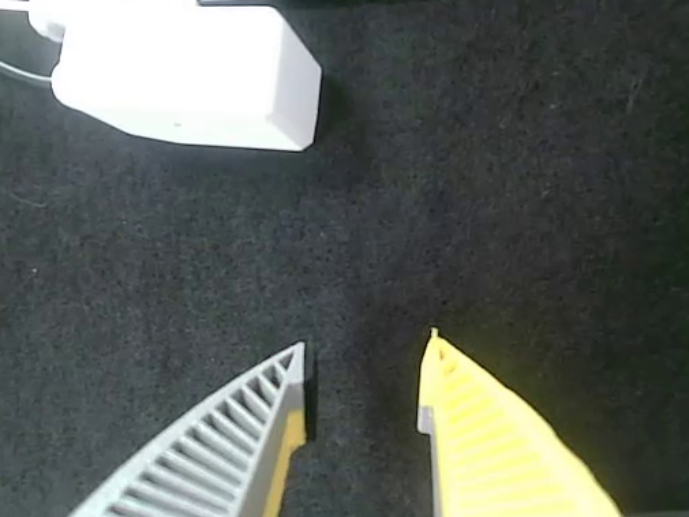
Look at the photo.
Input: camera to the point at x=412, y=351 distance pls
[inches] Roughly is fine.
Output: 7in
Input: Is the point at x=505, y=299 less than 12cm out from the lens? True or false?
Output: False
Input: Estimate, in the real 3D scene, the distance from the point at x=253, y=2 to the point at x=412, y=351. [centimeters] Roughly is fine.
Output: 11cm
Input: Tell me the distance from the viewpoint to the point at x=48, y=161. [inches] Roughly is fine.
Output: 8in
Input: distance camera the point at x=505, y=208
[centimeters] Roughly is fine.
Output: 16cm
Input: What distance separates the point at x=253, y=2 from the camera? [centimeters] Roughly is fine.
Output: 19cm
